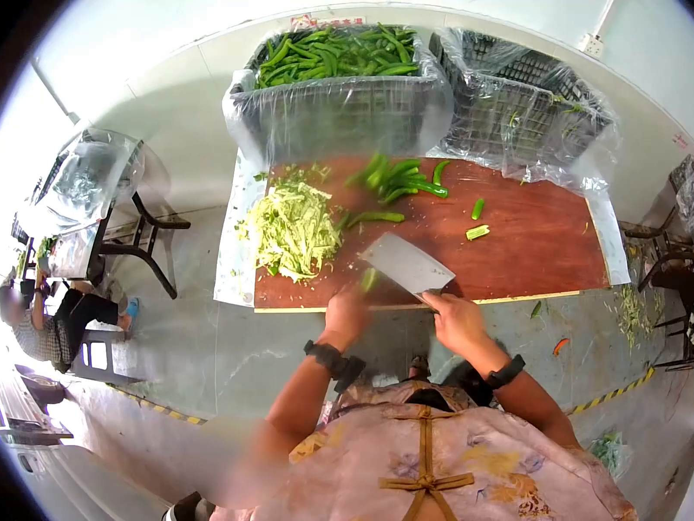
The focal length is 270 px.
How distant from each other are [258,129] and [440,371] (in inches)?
45.56

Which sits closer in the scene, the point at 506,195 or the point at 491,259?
the point at 491,259

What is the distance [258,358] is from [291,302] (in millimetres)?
771

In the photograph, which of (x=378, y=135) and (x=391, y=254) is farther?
(x=378, y=135)

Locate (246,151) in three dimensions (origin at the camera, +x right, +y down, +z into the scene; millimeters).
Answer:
(-260, -276, 606)

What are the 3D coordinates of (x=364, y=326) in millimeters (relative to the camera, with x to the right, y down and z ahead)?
(76, 297, 1181)

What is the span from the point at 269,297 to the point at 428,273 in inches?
13.44

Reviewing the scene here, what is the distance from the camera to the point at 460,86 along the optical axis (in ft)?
1.523

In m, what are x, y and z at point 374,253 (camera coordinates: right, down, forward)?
(0.056, -0.015, 0.555)

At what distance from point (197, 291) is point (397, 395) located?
1.353 meters

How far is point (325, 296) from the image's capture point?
564 mm

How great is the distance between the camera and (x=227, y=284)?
23.41 inches

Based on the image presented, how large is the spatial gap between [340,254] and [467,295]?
0.293m

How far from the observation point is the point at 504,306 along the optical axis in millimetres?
1212

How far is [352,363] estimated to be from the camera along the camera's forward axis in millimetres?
422

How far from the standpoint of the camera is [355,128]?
1.869 ft

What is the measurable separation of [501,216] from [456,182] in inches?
5.92

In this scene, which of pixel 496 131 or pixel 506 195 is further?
pixel 506 195

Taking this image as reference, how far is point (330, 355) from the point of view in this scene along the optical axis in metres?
0.408

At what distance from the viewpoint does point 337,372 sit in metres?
0.417

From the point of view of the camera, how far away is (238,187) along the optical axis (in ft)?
2.246
